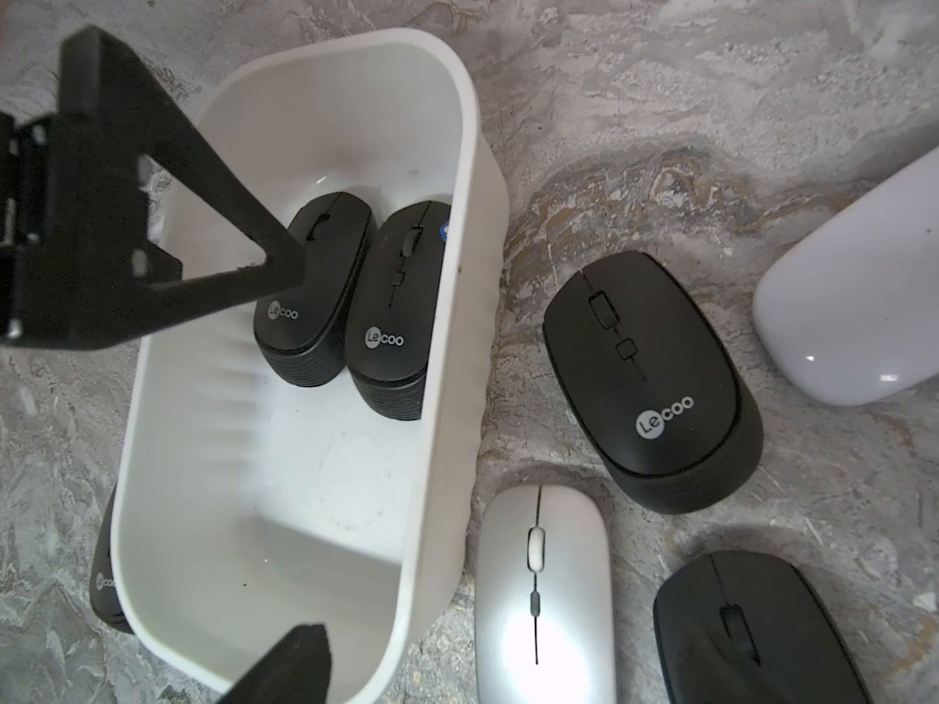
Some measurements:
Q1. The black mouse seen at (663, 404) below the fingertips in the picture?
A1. No.

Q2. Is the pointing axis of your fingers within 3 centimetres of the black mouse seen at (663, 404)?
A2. No.

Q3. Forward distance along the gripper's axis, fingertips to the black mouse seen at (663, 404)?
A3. 7.8 centimetres.

